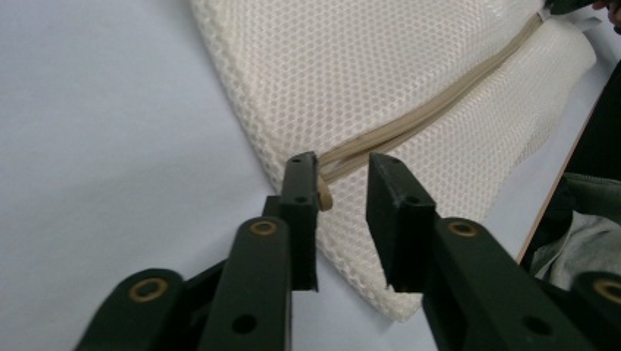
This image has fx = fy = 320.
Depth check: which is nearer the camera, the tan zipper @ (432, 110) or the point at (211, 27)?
the point at (211, 27)
